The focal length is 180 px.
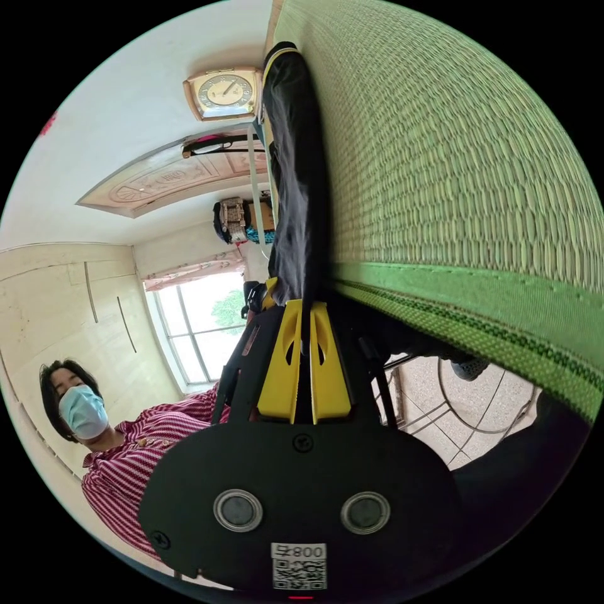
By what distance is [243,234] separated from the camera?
2.456 meters

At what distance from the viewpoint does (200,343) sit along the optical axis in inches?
153.26

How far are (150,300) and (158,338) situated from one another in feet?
2.945

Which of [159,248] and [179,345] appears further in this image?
[179,345]

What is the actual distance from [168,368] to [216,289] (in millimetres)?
2548

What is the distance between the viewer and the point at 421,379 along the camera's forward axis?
101.4cm

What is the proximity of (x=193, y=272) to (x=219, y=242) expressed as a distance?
79.5 centimetres

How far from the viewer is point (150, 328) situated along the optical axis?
3.214 m

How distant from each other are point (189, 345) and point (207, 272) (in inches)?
81.37

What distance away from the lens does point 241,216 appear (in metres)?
2.219

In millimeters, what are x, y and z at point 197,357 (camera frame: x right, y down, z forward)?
(-2766, 1281, 3975)

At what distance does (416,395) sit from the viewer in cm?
107.4

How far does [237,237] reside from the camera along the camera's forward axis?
2.446m

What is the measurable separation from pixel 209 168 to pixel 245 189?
25.47 inches

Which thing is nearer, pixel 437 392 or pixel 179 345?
pixel 437 392

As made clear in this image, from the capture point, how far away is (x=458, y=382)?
0.697 meters

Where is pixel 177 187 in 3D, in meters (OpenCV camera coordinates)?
(-1.556, -1.460, 1.527)

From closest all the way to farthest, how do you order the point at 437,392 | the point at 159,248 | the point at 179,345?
the point at 437,392 → the point at 159,248 → the point at 179,345

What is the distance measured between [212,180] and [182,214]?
3.228ft

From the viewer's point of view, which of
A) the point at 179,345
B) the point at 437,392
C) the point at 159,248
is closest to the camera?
the point at 437,392

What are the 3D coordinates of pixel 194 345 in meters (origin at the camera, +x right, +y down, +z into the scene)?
(-2.742, 0.939, 3.844)

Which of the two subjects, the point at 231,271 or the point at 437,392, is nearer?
the point at 437,392

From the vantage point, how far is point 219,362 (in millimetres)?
4142
